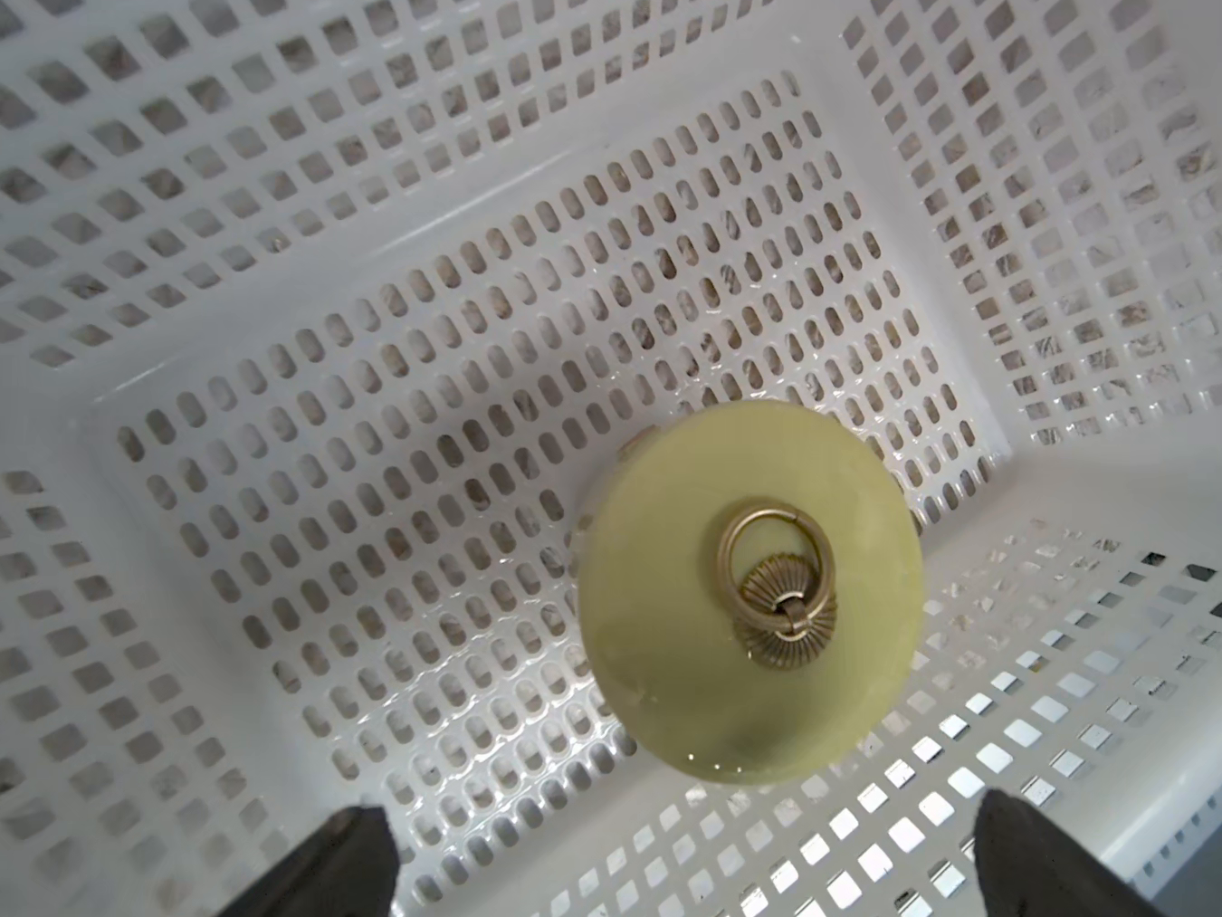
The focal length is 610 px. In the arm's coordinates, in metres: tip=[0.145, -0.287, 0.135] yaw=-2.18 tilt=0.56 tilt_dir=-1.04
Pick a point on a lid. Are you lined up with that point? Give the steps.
Lid: pixel (746, 679)
Spot straight below the gripper: (648, 757)
Gap right in the image ~ 0.019 m
Gap up in the image ~ 0.015 m
Image right, in the arm's axes = (cos(yaw), sin(yaw)) = (cos(-2.18), sin(-2.18)) = (-0.572, -0.820)
Image up, in the arm's axes = (-sin(yaw), cos(yaw)) = (0.820, -0.572)
Move = gap right * image right + gap up * image up = 0.019 * (-0.572, -0.820) + 0.015 * (0.820, -0.572) = (0.001, -0.024) m
New position = tip + move = (0.145, -0.287) + (0.001, -0.024) = (0.146, -0.311) m
Length of the move = sqrt(0.001**2 + (-0.024)**2) = 0.024 m
Lined up (within 0.02 m)? 0.024 >= 0.02, so no
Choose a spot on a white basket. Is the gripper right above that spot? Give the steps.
White basket: pixel (306, 223)
Spot straight below the gripper: (648, 757)
Gap right in the image ~ -0.083 m
Gap up in the image ~ 0.121 m
Image right, in the arm's axes = (cos(yaw), sin(yaw)) = (cos(-2.18), sin(-2.18)) = (-0.572, -0.820)
Image up, in the arm's axes = (-sin(yaw), cos(yaw)) = (0.820, -0.572)
Move = gap right * image right + gap up * image up = -0.083 * (-0.572, -0.820) + 0.121 * (0.820, -0.572) = (0.147, -0.001) m
New position = tip + move = (0.145, -0.287) + (0.147, -0.001) = (0.292, -0.288) m
Length of the move = sqrt(0.147**2 + (-0.001)**2) = 0.147 m
Lined up (within 0.02 m)? 0.147 >= 0.02, so no
